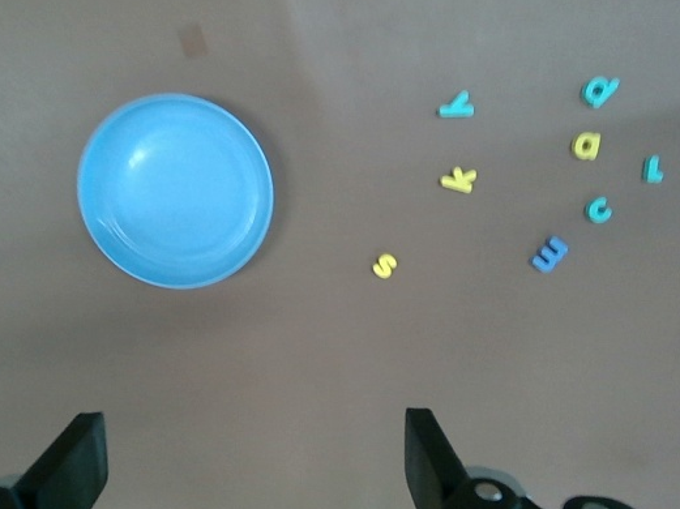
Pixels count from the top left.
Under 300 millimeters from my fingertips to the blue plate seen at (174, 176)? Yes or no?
no
